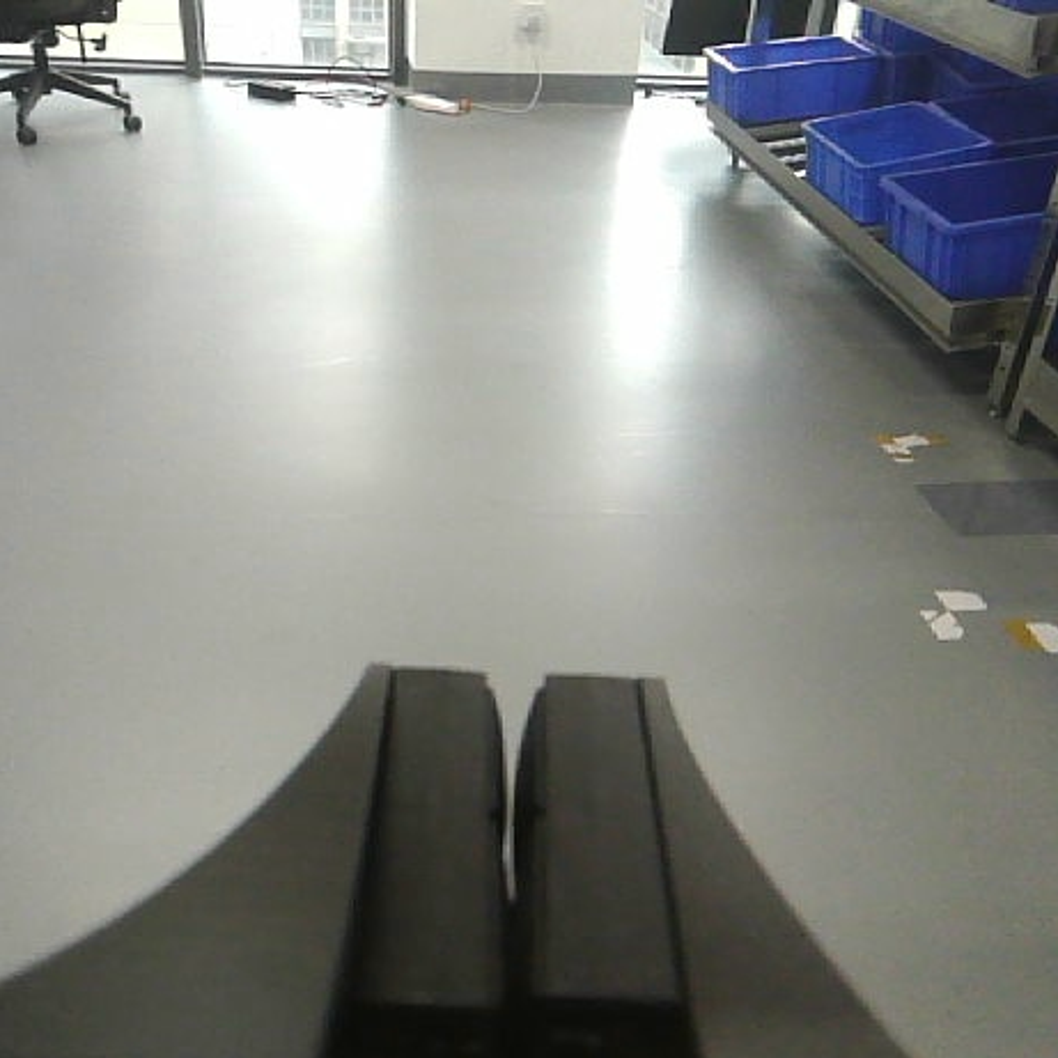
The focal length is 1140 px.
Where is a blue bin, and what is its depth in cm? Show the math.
Position in the image: (788, 79)
Opposite edges: (709, 88), (884, 68)
Size in the image = √((884 − 709)² + (88 − 68)²) = 176 px
Real size ≈ 51.7 cm
Distance = focal length × real size ÷ size in the image = 1140 × 51.7 ÷ 176 = 334.9 cm
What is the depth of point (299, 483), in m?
1.97
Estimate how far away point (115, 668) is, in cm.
154.5
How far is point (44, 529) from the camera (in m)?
1.82
